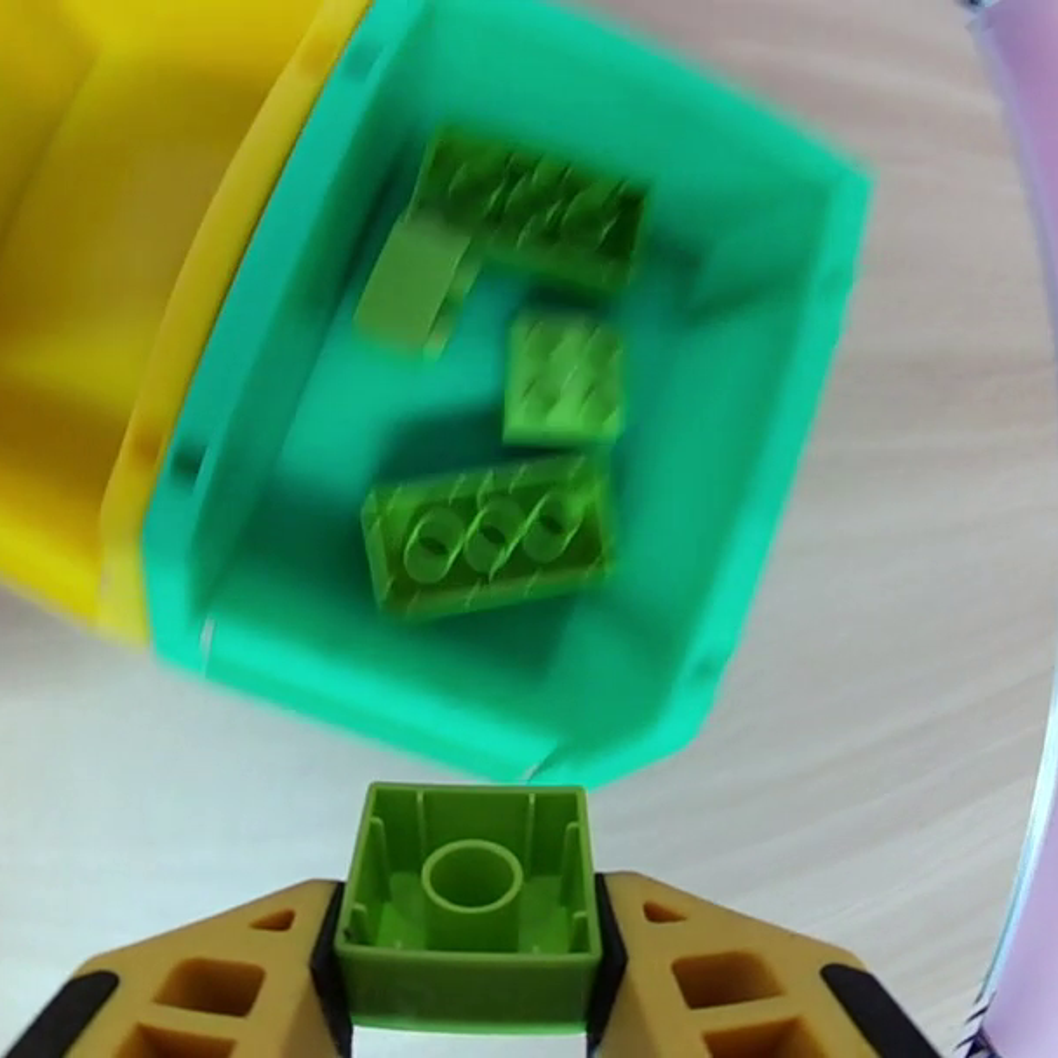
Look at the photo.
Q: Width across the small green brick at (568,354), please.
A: Around 0.031 m, I'd say.
